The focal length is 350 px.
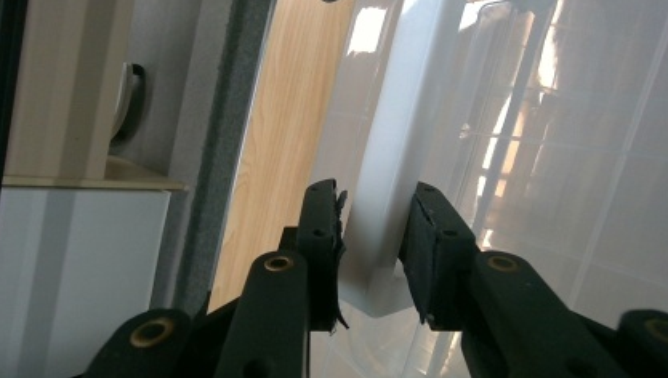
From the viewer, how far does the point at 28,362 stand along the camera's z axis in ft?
3.782

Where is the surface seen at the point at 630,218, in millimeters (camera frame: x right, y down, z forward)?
(220, 22, 256)

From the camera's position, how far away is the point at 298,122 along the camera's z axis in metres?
0.425

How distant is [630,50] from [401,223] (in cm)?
28.7

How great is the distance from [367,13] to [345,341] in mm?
356

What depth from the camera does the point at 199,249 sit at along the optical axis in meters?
1.430

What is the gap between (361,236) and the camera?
9.4cm

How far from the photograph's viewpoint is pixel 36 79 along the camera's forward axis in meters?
1.017

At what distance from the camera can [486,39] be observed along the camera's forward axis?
1.017ft

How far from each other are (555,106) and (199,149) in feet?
4.558

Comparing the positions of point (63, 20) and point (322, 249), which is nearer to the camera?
point (322, 249)

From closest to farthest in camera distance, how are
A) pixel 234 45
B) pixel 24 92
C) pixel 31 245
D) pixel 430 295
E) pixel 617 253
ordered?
pixel 430 295, pixel 617 253, pixel 24 92, pixel 31 245, pixel 234 45

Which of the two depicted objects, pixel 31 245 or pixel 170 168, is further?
pixel 170 168

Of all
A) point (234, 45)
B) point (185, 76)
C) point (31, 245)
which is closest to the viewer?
point (31, 245)

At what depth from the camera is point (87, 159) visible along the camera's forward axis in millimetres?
1172

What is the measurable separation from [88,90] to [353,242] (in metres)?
1.356

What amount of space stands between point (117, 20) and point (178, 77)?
0.410 metres

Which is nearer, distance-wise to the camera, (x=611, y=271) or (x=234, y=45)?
(x=611, y=271)

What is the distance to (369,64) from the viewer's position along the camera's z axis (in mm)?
371

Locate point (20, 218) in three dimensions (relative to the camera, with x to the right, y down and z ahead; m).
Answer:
(-0.949, 0.090, 1.042)

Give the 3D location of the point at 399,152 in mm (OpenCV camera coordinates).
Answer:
(17, -9, 88)

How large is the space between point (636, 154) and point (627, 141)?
11mm

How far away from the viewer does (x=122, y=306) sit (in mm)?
1378
